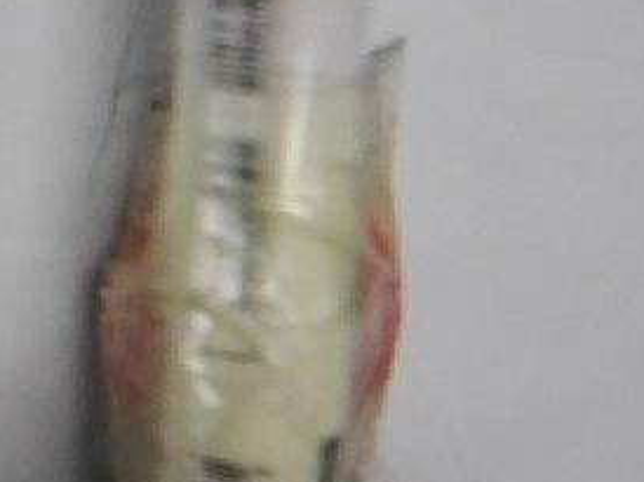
Is the camera more than 7 cm away from the spot at pixel <377, 50>? Format: JSON
Answer:
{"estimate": true}
Depth difference? the spot at pixel <59, 259> vs. the spot at pixel <252, 139>. Give it in centimeters. Format: JSON
Answer:
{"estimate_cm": 2.2}
How much more distant from the viewpoint is the spot at pixel <447, 297> than the spot at pixel <149, 146> in centimeters? Format: JSON
Answer:
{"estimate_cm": 3.3}
Tell me the distance between the camera and the spot at pixel <419, 353>. Give it in centimeters. Format: JSON
Answer:
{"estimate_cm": 13.1}
